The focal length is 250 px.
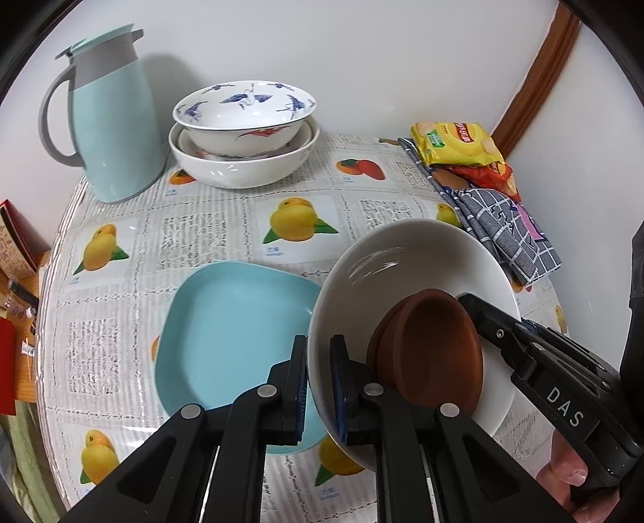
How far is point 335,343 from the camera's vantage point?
0.097 meters

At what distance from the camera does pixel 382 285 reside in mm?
123

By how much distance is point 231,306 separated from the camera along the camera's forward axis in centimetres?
19.8

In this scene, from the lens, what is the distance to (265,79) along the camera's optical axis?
0.291 m

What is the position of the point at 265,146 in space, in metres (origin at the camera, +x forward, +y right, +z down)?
(0.241, -0.058, -0.147)

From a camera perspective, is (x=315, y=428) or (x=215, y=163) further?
(x=215, y=163)

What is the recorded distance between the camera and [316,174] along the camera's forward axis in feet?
1.077

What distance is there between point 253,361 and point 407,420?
5.97 inches

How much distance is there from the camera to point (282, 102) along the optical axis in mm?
290

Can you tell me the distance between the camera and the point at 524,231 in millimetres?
354

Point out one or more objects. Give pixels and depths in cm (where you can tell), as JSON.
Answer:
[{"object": "square pale-blue plate", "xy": [229, 334], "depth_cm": 19.1}, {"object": "folded grey checked cloth", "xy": [502, 229], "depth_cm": 29.3}, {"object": "glossy white bowl", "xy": [402, 257], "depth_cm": 12.4}, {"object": "grey handle", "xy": [45, 120]}]

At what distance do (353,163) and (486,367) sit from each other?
0.346m

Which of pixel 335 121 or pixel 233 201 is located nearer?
pixel 233 201

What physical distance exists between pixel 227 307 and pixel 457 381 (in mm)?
176

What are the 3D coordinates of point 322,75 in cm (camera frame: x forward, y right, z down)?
(30.8, 0.8, -34.1)

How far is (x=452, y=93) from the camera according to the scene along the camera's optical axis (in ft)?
1.195

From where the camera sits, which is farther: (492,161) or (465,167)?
(465,167)

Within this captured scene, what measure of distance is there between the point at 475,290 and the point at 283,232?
0.197m
